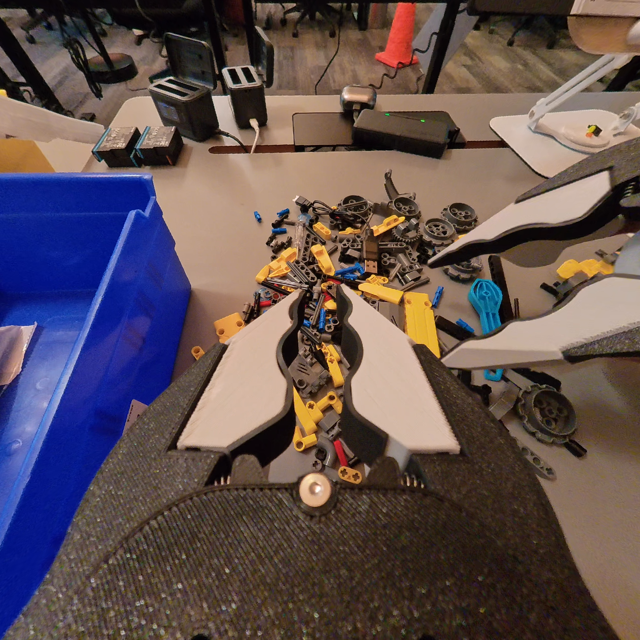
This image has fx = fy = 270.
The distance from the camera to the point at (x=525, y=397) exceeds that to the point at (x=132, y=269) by 4.6 centimeters.
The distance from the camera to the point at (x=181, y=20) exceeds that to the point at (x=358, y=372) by 116.2 centimeters.
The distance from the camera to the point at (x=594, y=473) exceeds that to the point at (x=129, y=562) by 13.8 centimeters.
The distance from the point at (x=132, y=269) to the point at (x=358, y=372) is 14.0 centimeters.
